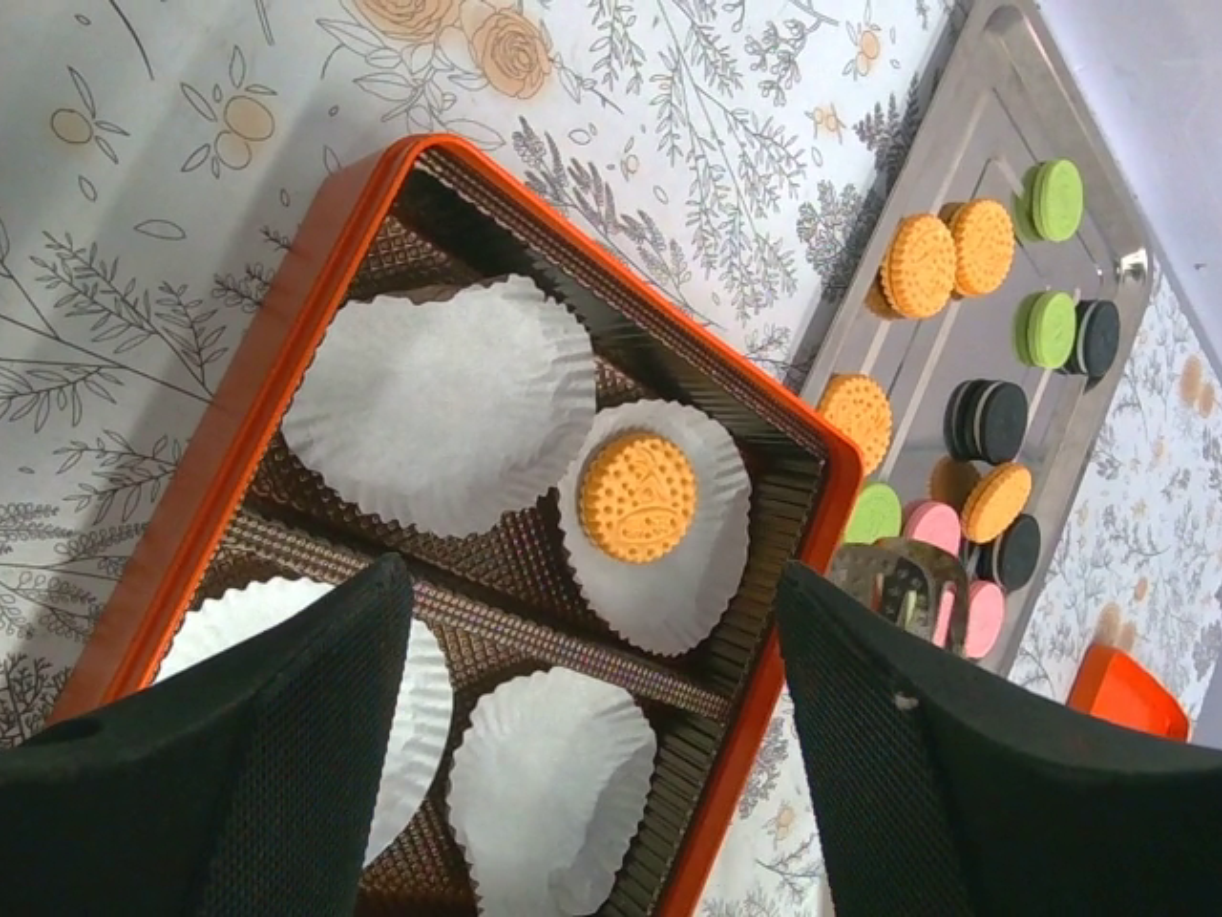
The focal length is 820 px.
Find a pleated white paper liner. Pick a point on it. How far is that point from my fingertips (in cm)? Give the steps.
Where the fingertips would meet: at (595, 571), depth ≈ 14.9 cm
Pleated white paper liner: at (443, 405), depth ≈ 26.0 cm
Forward = object depth - fingertip depth = 26.0 - 14.9 = 11.1 cm
Right of the fingertips ≈ -5.0 cm
Down from the fingertips ≈ -3.8 cm
Distance = √(forward² + right² + down²) = √(11.1² + (-5.0)² + (-3.8)²) = 12.8 cm
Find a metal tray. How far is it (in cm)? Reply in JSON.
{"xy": [1011, 119], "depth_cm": 43.3}
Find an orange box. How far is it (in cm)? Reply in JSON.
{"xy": [426, 218], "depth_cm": 23.3}
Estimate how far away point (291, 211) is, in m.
0.232
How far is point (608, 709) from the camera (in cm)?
30.6
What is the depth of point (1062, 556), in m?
0.537
